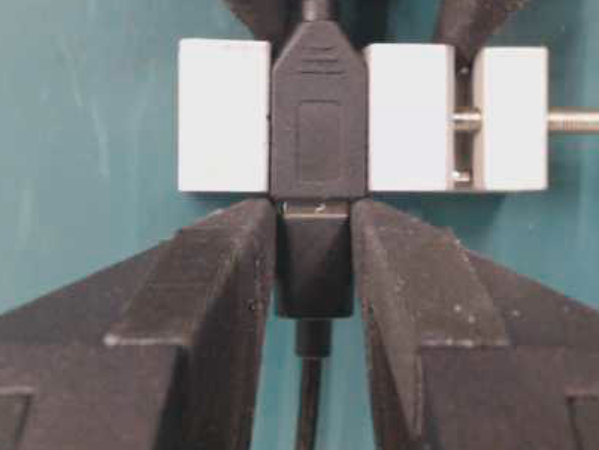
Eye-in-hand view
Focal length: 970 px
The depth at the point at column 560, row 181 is 194 millimeters.
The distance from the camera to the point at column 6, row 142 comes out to 178 millimeters.
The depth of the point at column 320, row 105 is 172 millimeters.
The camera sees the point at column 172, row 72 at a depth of 183 millimeters.
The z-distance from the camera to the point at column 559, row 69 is 194 millimeters.
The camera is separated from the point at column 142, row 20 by 182 millimeters.
